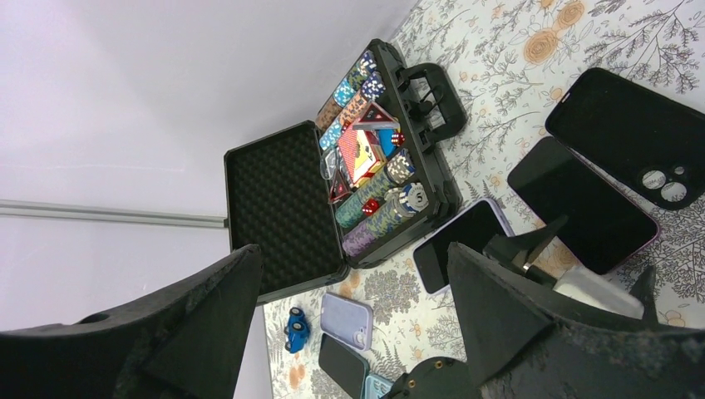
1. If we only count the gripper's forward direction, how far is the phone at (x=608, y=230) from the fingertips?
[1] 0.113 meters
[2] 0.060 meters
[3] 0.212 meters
[1] 0.113 meters
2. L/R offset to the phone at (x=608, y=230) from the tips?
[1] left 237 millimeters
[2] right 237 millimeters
[2] right 237 millimeters
